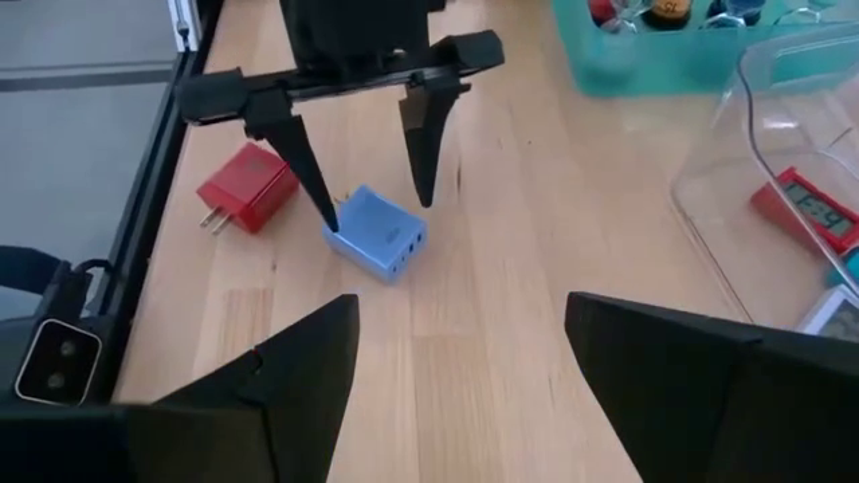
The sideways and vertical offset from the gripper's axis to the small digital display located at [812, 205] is 26.0 centimetres to the right and 3.0 centimetres down.
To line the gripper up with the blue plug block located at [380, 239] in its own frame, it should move 4.2 centimetres to the left and 4.7 centimetres down.
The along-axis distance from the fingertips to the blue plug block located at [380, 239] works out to 17.5 centimetres.
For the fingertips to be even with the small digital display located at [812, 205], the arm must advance 19.9 centimetres.
